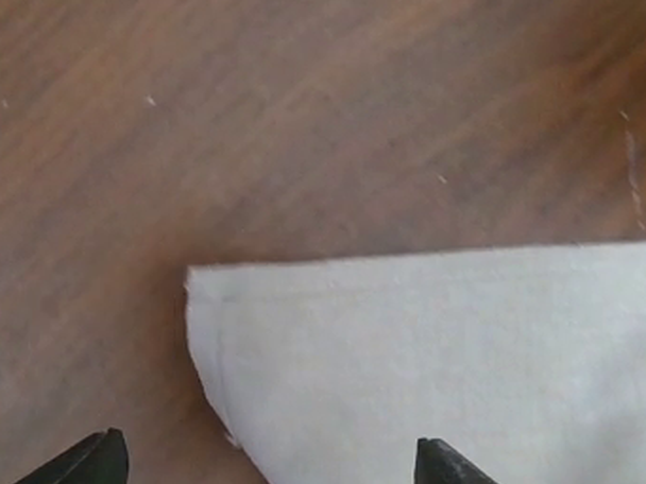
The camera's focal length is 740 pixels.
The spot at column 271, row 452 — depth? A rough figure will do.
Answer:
Estimated at 22 cm.
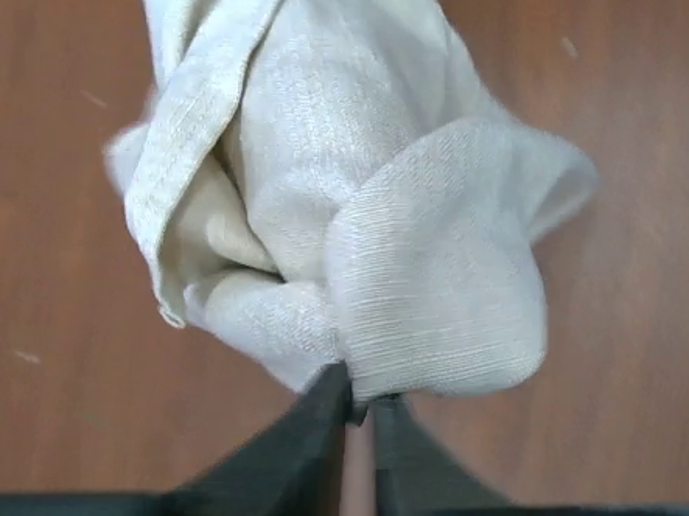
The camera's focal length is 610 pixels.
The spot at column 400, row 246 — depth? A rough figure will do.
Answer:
Estimated at 15 cm.
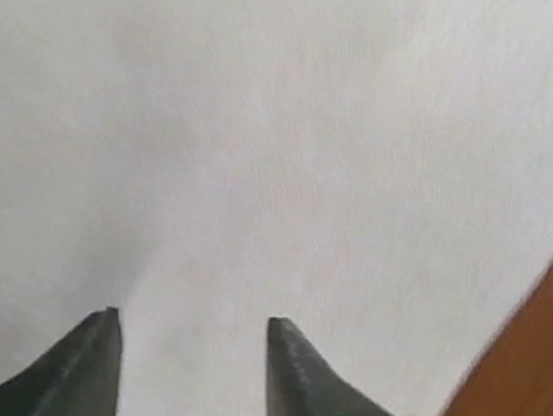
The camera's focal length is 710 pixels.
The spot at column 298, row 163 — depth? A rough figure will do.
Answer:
Estimated at 21 cm.
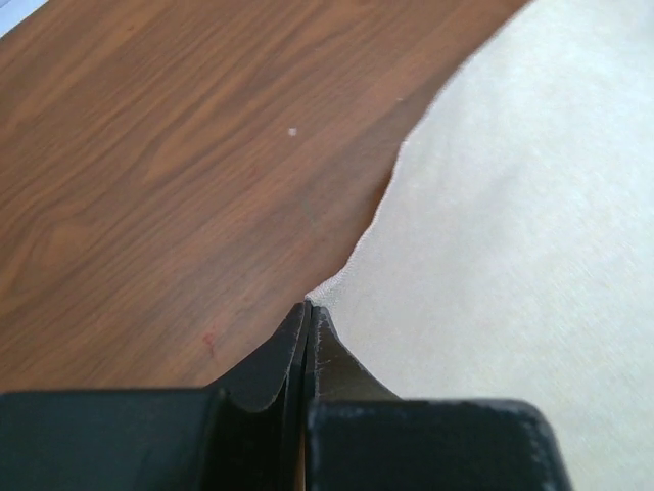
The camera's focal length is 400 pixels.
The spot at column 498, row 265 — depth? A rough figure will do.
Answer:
Estimated at 31 cm.
